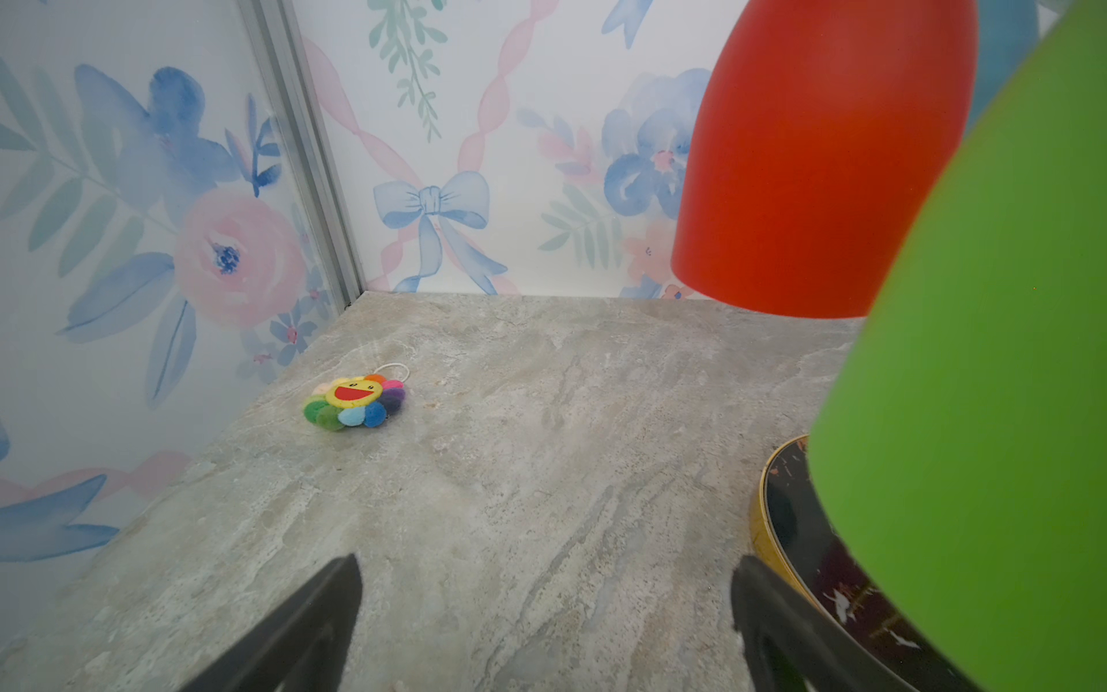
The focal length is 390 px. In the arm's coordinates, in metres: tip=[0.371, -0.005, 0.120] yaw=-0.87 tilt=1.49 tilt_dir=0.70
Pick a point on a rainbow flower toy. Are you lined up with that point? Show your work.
Rainbow flower toy: at (355, 399)
Where the gripper would land, going straight down: below the image
Gap right in the image ~ -0.142 m
Gap up in the image ~ 0.182 m
Image right, in the arm's axes = (cos(yaw), sin(yaw)) = (cos(-0.87), sin(-0.87)) = (0.645, -0.764)
Image up, in the arm's axes = (-sin(yaw), cos(yaw)) = (0.764, 0.645)
Move = gap right * image right + gap up * image up = -0.142 * (0.645, -0.764) + 0.182 * (0.764, 0.645) = (0.047, 0.226) m
Target = tip + move = (0.371, -0.005) + (0.047, 0.226) = (0.418, 0.221) m
Length of the move = sqrt(0.047**2 + 0.226**2) = 0.231 m
Lined up (within 0.02 m)? 0.231 >= 0.02, so no
